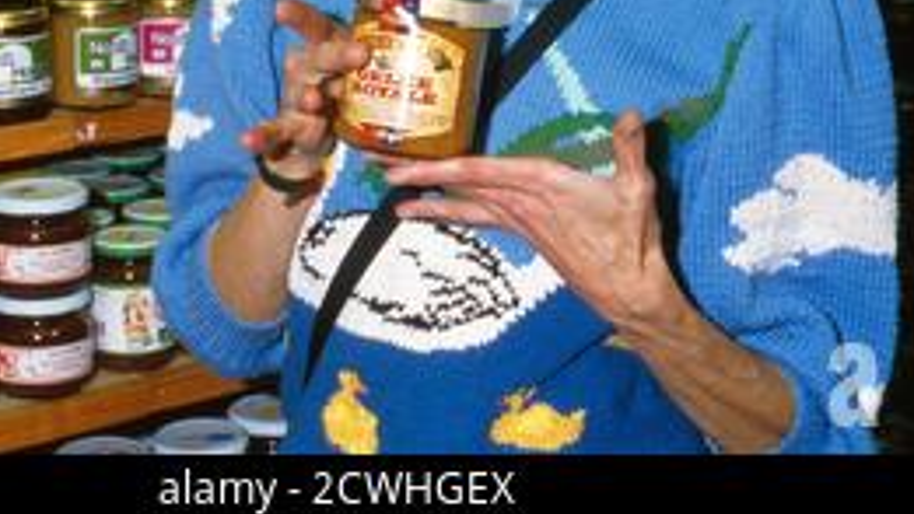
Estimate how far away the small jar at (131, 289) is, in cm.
225.3
